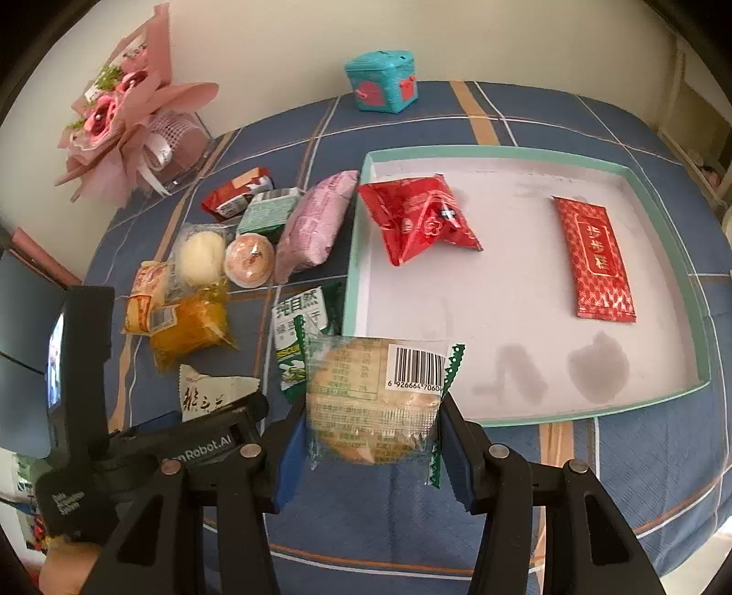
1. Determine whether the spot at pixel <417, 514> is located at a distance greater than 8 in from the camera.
no
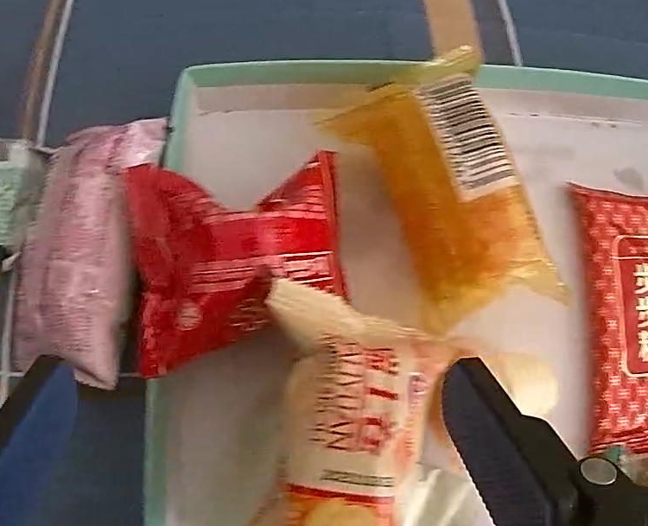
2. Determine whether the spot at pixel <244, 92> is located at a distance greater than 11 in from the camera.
no
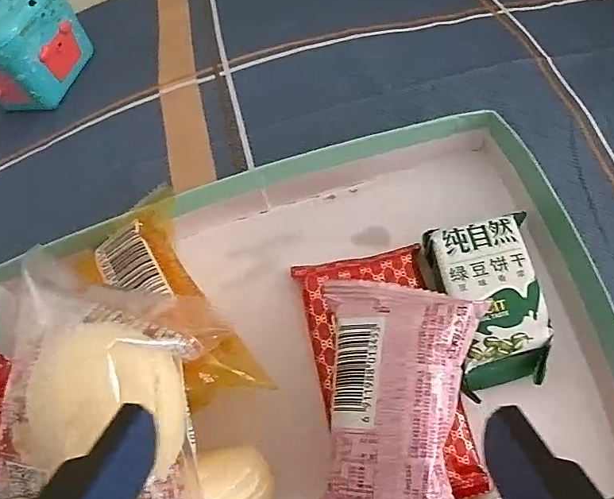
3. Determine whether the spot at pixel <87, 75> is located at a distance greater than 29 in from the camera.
no
